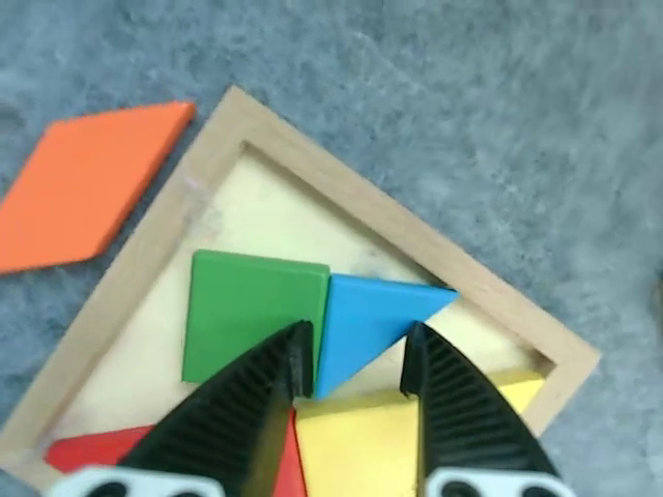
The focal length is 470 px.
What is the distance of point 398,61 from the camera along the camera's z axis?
0.409 ft

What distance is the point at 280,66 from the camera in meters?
0.124

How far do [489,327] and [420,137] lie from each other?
5.6 centimetres

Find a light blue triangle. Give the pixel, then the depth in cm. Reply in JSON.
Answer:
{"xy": [368, 316], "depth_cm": 12.3}

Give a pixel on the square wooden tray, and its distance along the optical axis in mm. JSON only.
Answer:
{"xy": [342, 202], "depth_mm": 120}

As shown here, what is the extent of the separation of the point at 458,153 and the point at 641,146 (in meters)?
0.051

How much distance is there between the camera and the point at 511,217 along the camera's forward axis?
5.15 inches

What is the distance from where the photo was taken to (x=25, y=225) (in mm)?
119

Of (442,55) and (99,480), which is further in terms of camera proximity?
(442,55)

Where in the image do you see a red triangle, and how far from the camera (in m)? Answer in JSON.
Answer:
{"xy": [84, 450], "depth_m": 0.127}

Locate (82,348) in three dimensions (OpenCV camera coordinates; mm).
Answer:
(-70, 27, 125)

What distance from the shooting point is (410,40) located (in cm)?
12.4

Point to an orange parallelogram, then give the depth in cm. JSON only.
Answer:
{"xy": [88, 181], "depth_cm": 11.8}

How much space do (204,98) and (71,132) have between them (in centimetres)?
3.3

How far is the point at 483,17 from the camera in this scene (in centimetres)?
12.4

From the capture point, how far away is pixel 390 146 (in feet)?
0.418

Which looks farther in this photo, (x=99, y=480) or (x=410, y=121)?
(x=410, y=121)

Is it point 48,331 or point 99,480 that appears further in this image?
point 48,331

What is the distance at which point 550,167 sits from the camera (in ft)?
0.424

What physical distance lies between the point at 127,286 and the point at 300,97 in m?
0.068

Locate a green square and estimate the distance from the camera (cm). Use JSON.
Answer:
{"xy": [254, 312], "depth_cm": 12.3}

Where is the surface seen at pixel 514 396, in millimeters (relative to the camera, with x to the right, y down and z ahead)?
(46, 40, 128)
